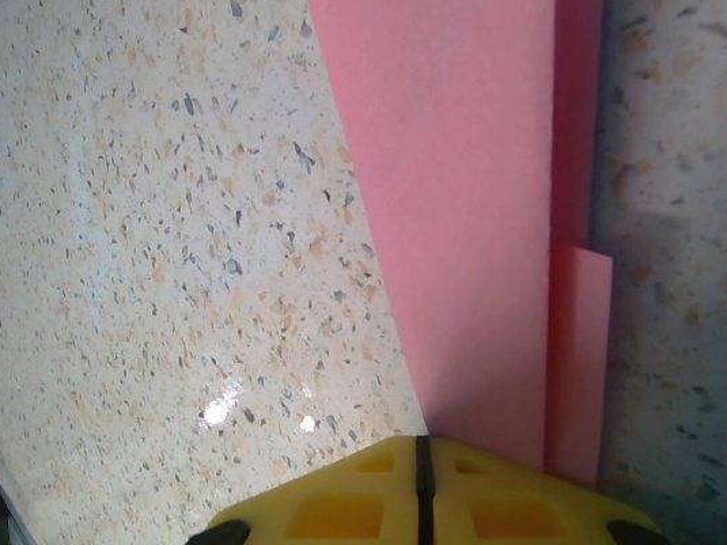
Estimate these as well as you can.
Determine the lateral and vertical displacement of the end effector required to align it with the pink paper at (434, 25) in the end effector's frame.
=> 0.001 metres right, 0.070 metres up
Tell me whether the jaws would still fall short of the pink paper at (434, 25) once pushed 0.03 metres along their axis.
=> no
